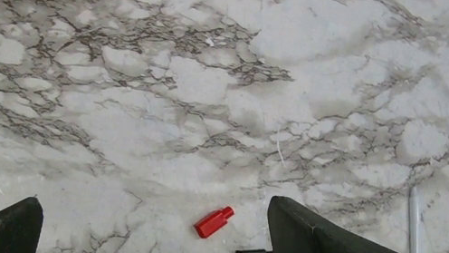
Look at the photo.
Suppose a pointer is wrongly resting on the white pen @ (414, 222) instead of the red cap @ (214, 222). To fix it, should it slide right or left in the picture? left
Suppose the white pen @ (414, 222) slid a tiny bit right within the picture. Would its on-screen distance from the red cap @ (214, 222) grow? yes
